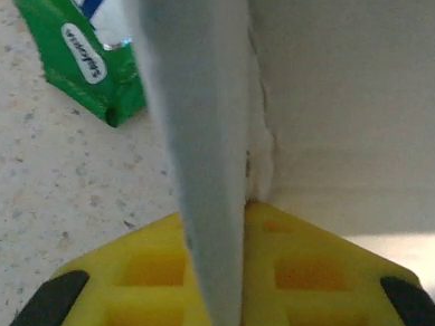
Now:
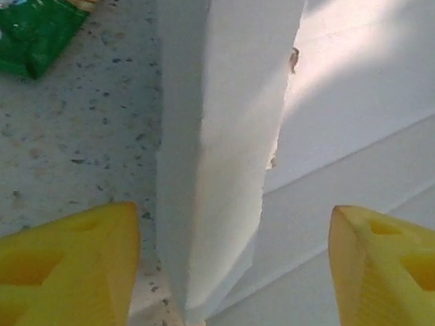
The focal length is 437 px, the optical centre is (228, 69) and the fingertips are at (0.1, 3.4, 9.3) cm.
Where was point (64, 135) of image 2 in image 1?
[126, 192]
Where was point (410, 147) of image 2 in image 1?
out of view
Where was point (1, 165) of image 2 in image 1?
[64, 202]
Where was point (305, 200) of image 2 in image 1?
out of view
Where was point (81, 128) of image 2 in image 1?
[144, 191]
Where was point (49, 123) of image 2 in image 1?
[118, 174]
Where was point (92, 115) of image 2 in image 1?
[160, 180]
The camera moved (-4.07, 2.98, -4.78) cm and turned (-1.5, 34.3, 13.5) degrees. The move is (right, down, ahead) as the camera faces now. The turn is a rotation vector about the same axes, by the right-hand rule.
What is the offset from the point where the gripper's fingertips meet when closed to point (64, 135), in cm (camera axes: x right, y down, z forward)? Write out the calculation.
Same point in image 1: (126, 192)
Lens distortion: small
With the camera's turn undone = (126, 192) rotated by (1.5, -34.3, -13.5) degrees = (-188, 293)
Disparity in x = -188 - 64 = -252 px
Pixels from centre = -188 - 228 = -416 px
Depth = (focal length * move right - pixels from centre * move ahead) / disparity = (437 * (-4.07) - (-416) * (-4.78)) / (-252) = (-1778.59 - 1988.48) / (-252) = -3767.07 / (-252) = 14.9 cm
Right of the camera = (x - centre x) * depth / focal length = (64 - 228) * 14.9 / 437 = -5.6 cm
Down from the camera = (y - centre y) * depth / focal length = (135 - 69) * 14.9 / 437 = 2.3 cm
From the fingertips = (right, down, depth) - fingertips = (-5.6, 2.3, 14.9) - (0.1, 3.4, 9.3) = (-5.7, -1.1, 5.6) cm
Between the fingers? no
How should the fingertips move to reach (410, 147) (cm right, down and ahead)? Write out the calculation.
Same point in image 1: out of view, so can't triangulate
Estimated depth: about 19.0 cm
Right of the camera = (x - centre x) * depth / focal length = (410 - 228) * 19.0 / 437 = 7.9 cm
Down from the camera = (y - centre y) * depth / focal length = (147 - 69) * 19.0 / 437 = 3.4 cm
From the fingertips = (right, down, depth) - fingertips = (7.9, 3.4, 19.0) - (0.1, 3.4, 9.3) = (7.8, 0.0, 9.7) cm
Between the fingers? no
